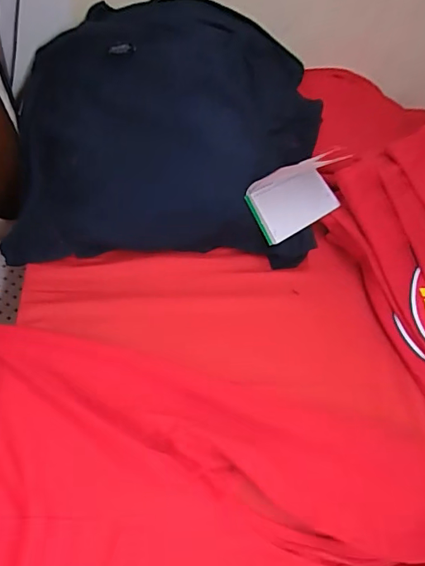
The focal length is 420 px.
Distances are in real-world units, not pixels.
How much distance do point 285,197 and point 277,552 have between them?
489 mm

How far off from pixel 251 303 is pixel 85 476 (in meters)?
0.34

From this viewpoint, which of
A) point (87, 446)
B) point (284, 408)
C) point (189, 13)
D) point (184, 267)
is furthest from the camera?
point (189, 13)

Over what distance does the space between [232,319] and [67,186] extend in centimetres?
31.4

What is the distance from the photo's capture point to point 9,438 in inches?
18.17

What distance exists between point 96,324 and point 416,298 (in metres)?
0.46

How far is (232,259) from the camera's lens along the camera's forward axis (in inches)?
26.57

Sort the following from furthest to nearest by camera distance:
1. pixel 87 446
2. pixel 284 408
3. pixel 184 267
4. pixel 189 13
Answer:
pixel 189 13 → pixel 184 267 → pixel 284 408 → pixel 87 446

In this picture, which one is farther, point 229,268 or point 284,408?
point 229,268

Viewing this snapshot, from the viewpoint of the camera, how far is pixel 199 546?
42.7 cm

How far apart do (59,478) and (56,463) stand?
18 millimetres

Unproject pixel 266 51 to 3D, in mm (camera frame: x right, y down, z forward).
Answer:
(77, -355, 793)

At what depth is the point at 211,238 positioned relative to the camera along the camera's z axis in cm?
67.7

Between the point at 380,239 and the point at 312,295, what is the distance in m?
0.13

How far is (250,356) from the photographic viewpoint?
1.933 ft

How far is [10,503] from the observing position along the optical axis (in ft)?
1.36

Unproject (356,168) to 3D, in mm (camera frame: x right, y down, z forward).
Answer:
(210, -157, 725)

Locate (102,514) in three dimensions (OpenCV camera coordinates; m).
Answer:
(-0.127, 0.267, 0.431)

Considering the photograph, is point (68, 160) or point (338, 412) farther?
point (68, 160)

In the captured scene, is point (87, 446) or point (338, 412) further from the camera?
point (338, 412)

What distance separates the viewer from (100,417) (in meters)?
0.49

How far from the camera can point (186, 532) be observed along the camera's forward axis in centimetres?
43.2

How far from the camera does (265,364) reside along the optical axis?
58.5 centimetres
